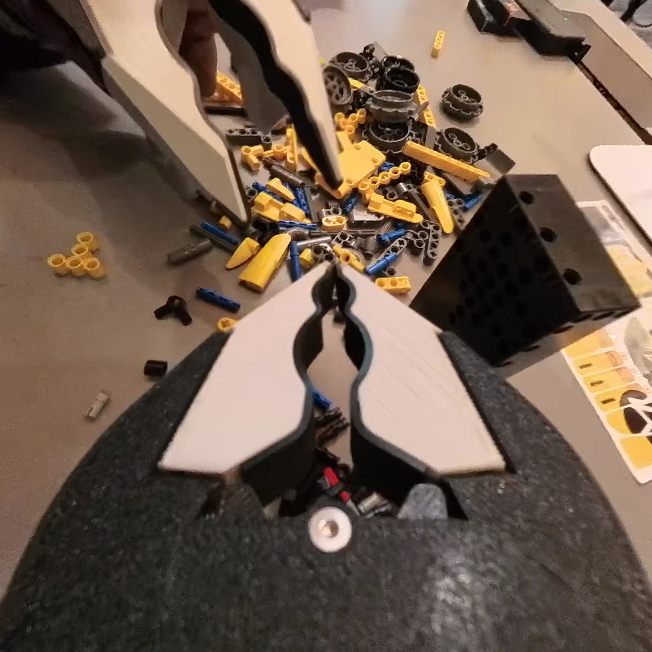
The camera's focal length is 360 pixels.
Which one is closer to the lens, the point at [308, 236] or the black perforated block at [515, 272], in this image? The black perforated block at [515, 272] is closest.
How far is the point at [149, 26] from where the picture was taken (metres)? The depth is 0.115 m.
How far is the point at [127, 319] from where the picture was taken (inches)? It's about 7.4 in away.
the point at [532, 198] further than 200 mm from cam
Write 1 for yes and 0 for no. 0
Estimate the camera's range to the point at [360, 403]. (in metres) Depth: 0.077 m.
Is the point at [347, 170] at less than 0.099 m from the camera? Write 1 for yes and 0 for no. 0
